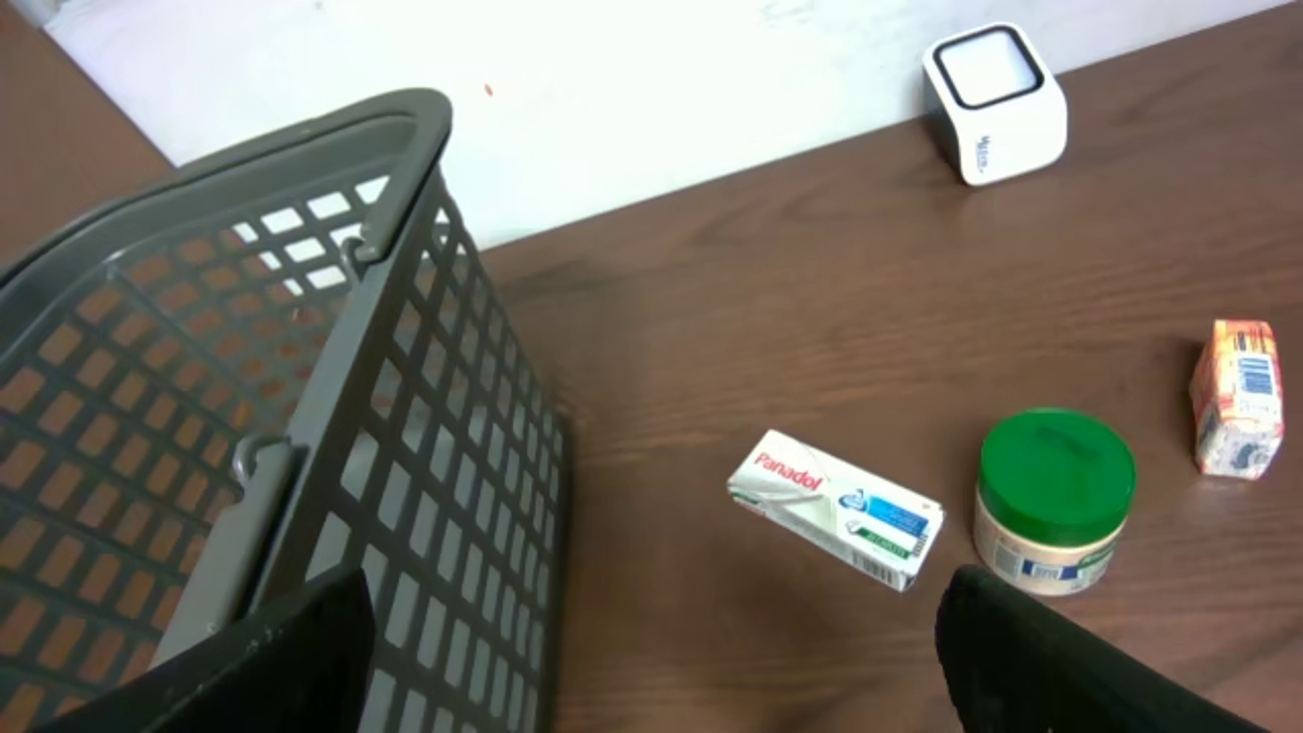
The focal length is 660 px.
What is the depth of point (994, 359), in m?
0.460
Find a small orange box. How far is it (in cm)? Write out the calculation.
Pixel: (1236, 393)
Edge pixels: (1233, 319), (1241, 476)
Apparent size = sqrt((1241 - 1233)^2 + (476 - 319)^2) = 157 px
Physical size: about 8.6 cm
Depth = focal length * physical size / apparent size = 660 * 8.6 / 157 = 36.2 cm
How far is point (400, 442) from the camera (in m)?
0.263
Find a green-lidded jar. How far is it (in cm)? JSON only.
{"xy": [1055, 479], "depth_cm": 30.6}
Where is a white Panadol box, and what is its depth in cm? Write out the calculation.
Pixel: (843, 508)
Edge pixels: (745, 461), (928, 552)
Apparent size = sqrt((928 - 745)^2 + (552 - 461)^2) = 204 px
Physical size: about 12.1 cm
Depth = focal length * physical size / apparent size = 660 * 12.1 / 204 = 39.1 cm
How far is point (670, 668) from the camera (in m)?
0.387
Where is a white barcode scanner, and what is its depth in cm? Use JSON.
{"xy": [998, 104], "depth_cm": 54.0}
